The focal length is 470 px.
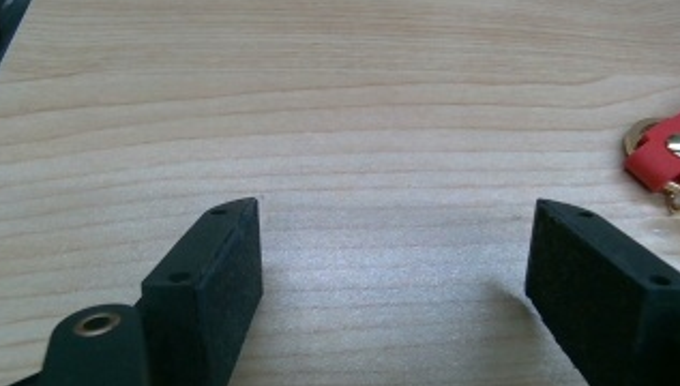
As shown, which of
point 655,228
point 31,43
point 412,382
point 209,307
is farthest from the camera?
point 31,43

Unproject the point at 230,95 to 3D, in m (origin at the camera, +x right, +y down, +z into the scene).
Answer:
(-0.032, -0.028, 0.137)

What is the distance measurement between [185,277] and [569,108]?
0.399 feet

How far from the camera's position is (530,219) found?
0.386 feet

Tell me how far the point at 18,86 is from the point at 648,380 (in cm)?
16.5

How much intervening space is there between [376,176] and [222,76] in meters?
0.057

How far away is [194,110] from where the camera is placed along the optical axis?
0.133m

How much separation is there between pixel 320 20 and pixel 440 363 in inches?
4.48

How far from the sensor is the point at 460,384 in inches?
3.76

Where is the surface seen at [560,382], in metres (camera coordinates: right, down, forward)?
(0.047, 0.040, 0.096)

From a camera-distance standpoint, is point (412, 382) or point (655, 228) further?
point (655, 228)

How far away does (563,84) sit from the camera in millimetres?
143

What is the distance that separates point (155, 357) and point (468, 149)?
9.5 centimetres

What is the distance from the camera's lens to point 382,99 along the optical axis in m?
0.138

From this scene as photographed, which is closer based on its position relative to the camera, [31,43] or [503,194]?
[503,194]

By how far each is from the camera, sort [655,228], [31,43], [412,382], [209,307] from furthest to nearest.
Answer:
[31,43], [655,228], [412,382], [209,307]

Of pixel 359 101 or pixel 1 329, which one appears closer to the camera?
pixel 1 329

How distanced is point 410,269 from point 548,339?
0.111 ft

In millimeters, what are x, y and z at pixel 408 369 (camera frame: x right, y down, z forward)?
(15, 37, 97)

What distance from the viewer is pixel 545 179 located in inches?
4.88

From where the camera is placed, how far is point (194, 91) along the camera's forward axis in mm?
137

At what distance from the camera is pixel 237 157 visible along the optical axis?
12.5 cm

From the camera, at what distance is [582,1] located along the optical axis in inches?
6.54
